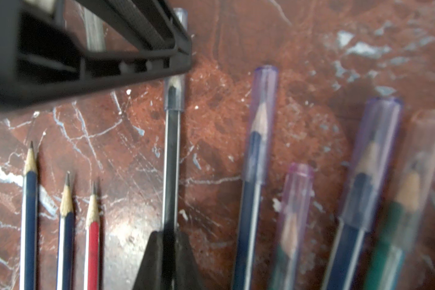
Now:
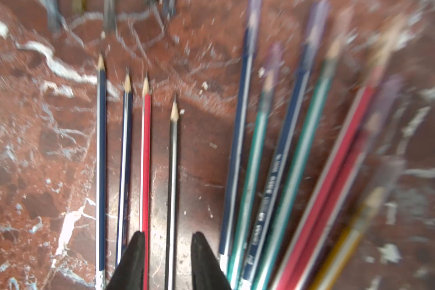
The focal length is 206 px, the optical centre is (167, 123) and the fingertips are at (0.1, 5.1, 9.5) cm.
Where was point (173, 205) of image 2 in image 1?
out of view
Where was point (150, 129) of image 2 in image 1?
[99, 275]
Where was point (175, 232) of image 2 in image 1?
out of view
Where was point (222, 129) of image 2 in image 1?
out of view
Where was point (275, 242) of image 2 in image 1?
out of view
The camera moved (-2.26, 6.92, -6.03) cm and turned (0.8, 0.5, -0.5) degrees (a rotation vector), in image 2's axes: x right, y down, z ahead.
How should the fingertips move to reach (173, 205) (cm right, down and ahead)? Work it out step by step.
Match in image 1: out of view, so can't triangulate
Estimated depth ≈ 15.1 cm
Right of the camera ≈ 0.5 cm
Down from the camera ≈ 5.6 cm
From the fingertips = (right, down, depth) - fingertips = (0.5, 5.6, 15.1) - (0.1, 5.1, 9.5) = (0.4, 0.5, 5.6) cm
Is that point where the fingertips would close? no
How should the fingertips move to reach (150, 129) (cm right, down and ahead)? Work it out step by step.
Match in image 1: (99, 275)
Lens distortion: small
Corrected for the turn = (99, 275) rotated by (-0.8, -0.5, 0.5) degrees = (95, 279)
Parallax in y = 279 - 129 = 150 px
Pixels from centre = 279 - 123 = 156 px
Depth = (focal length * move down - pixels from centre * move ahead) / parallax = (206 * 6.92 - 156 * (-6.03)) / 150 = (1425.52 - (-940.68)) / 150 = 2366.2 / 150 = 15.8 cm
Right of the camera = (x - centre x) * depth / focal length = (150 - 167) * 15.8 / 206 = -1.3 cm
Down from the camera = (y - centre y) * depth / focal length = (129 - 123) * 15.8 / 206 = 0.5 cm
From the fingertips = (right, down, depth) - fingertips = (-1.3, 0.5, 15.8) - (0.1, 5.1, 9.5) = (-1.4, -4.6, 6.3) cm
Is that point where the fingertips would close? no
